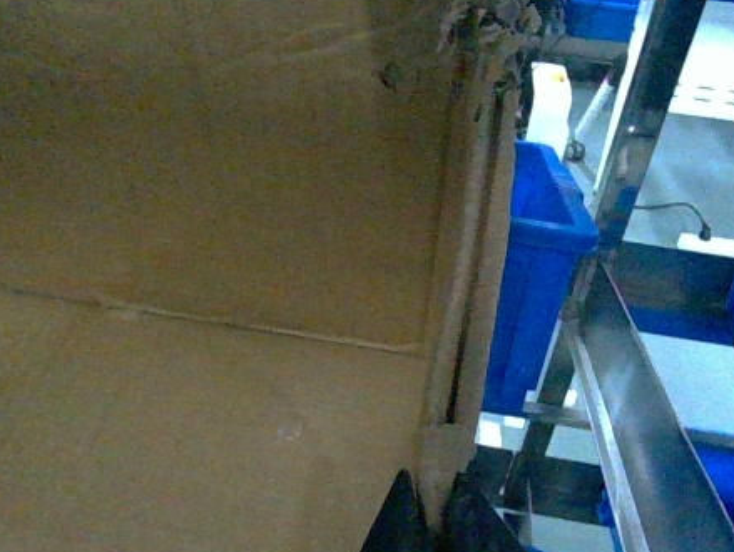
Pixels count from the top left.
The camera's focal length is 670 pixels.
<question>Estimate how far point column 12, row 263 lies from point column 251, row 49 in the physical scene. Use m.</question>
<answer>About 0.187 m, straight-line.</answer>
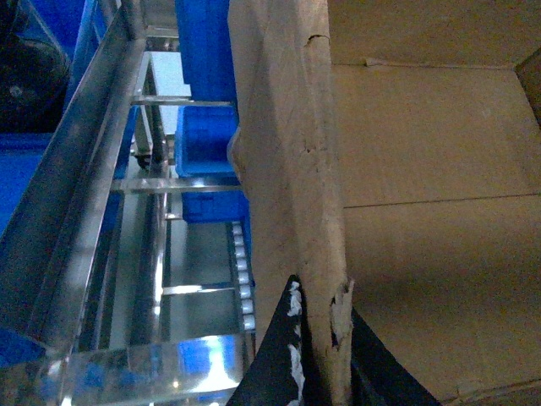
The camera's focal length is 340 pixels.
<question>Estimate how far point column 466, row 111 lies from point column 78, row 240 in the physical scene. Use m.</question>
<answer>About 0.421 m, straight-line.</answer>
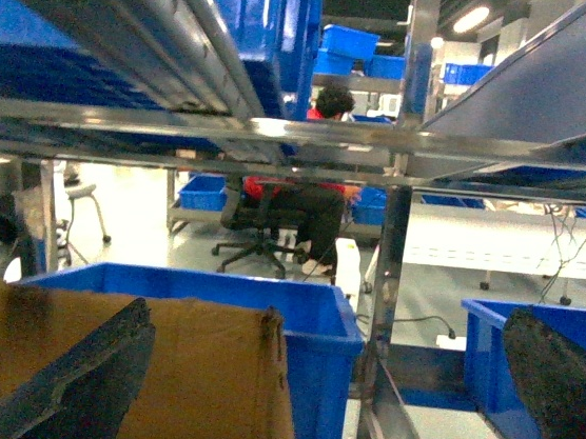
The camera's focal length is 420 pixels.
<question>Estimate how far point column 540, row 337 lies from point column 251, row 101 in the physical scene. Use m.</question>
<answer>About 0.254 m, straight-line.</answer>
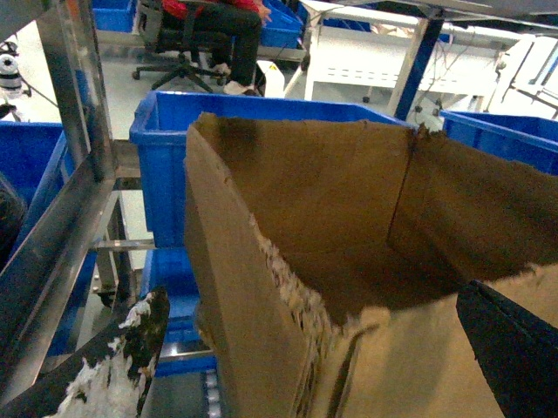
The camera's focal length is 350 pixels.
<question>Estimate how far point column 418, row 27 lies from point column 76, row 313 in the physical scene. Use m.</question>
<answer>About 0.871 m, straight-line.</answer>
